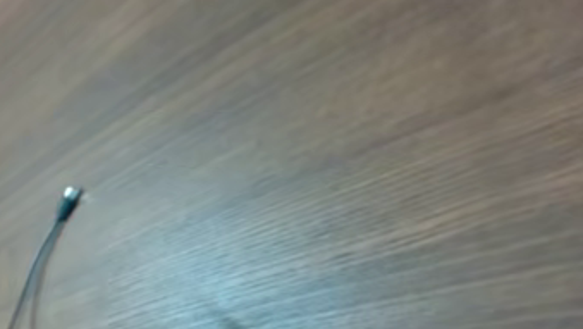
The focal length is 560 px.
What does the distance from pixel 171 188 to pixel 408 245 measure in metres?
0.158

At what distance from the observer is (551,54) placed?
24.6cm

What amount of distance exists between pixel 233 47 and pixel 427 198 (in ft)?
0.513

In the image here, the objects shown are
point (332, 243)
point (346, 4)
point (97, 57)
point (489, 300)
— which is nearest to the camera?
point (489, 300)

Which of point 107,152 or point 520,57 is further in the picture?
point 107,152

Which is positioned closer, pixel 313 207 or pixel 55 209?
pixel 313 207

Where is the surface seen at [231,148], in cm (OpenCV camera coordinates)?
(-3.6, -0.9, 32.9)

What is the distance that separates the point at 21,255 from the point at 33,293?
0.038 metres

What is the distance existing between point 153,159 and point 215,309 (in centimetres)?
11.3

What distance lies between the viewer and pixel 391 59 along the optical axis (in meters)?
0.286

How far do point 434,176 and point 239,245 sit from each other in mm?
112

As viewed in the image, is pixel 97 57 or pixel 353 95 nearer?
pixel 353 95

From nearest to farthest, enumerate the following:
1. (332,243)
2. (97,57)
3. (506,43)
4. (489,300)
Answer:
(489,300) < (506,43) < (332,243) < (97,57)

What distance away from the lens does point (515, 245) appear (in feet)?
0.774

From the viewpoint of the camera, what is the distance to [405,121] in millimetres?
274

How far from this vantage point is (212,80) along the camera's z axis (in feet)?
1.150

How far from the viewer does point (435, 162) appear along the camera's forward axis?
26.1 centimetres

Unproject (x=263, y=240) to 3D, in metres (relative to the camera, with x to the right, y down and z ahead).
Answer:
(-0.015, 0.041, 0.302)

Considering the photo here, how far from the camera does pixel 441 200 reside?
0.256 metres

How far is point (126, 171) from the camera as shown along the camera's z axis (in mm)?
377

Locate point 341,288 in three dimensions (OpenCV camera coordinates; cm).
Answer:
(2.3, 6.0, 27.1)

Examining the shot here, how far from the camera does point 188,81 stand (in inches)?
14.26

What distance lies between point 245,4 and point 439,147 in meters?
0.157
